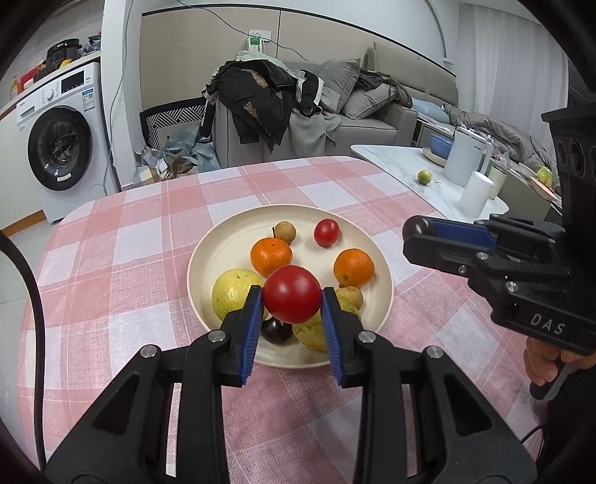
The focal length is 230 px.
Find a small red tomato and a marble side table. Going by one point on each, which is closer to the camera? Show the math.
Small red tomato: at (327, 232), depth ≈ 25.3 cm
Marble side table: at (402, 168), depth ≈ 74.4 cm
Depths: 25.3 < 74.4
Answer: small red tomato
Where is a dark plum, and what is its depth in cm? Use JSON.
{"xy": [276, 330], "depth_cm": 16.2}
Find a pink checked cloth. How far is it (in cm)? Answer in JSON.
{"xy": [130, 238], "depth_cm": 25.1}
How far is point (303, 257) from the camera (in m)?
0.25
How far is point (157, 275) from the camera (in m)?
0.22
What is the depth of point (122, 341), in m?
0.15
